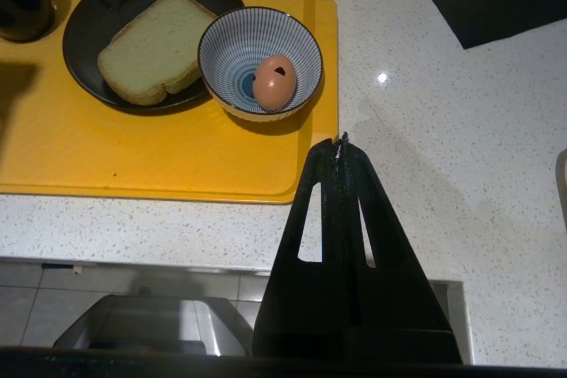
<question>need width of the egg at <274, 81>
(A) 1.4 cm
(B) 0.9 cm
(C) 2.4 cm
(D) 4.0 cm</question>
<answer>D</answer>
